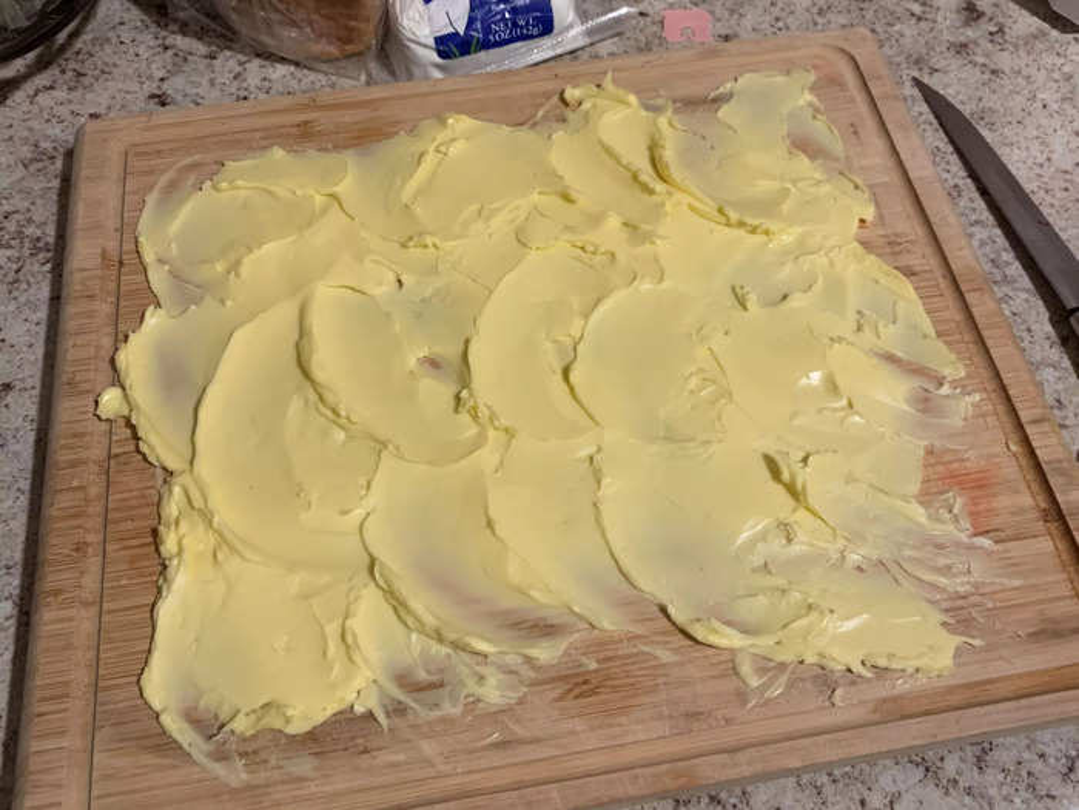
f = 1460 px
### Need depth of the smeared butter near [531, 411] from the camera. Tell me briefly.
That's 24.8 inches.

